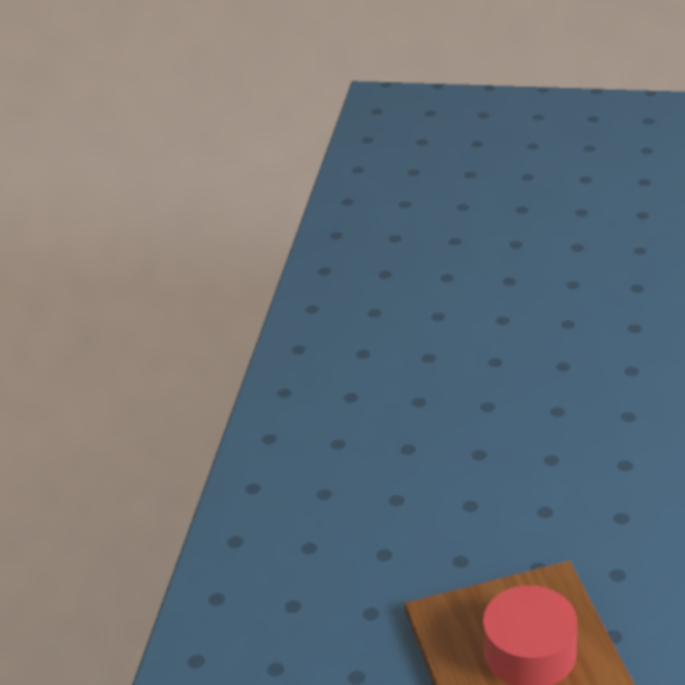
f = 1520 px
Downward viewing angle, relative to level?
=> 39 degrees.
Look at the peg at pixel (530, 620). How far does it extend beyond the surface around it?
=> 2.5 centimeters.
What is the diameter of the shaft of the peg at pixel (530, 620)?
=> 4.8 centimeters.
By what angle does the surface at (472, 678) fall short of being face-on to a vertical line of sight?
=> 0 degrees.
